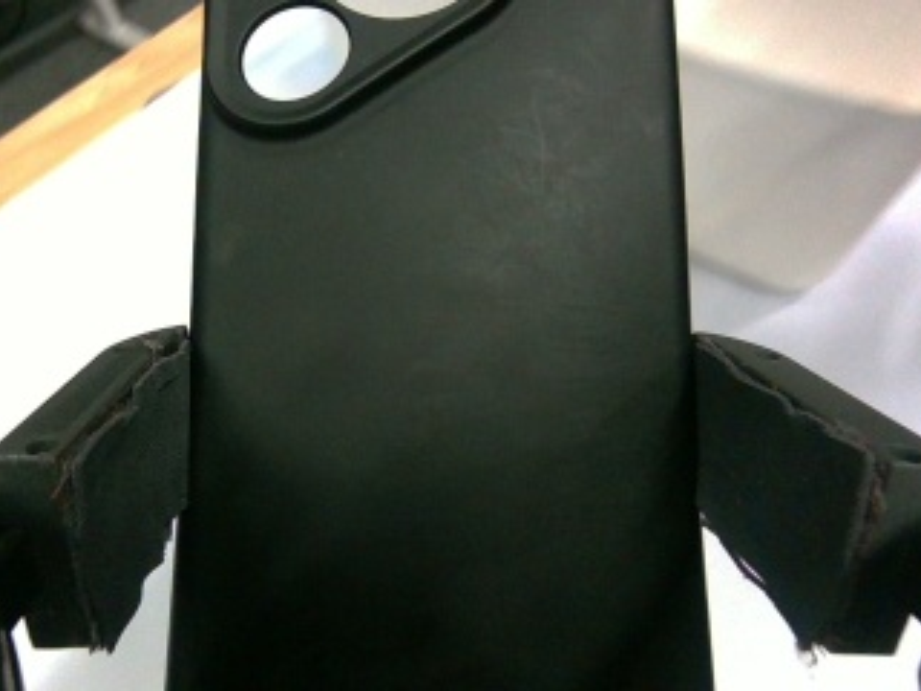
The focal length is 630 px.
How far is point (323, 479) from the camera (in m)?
0.096
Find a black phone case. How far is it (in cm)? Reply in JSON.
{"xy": [438, 525], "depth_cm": 9.4}
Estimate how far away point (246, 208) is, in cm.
10.5
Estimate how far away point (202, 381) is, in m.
0.100
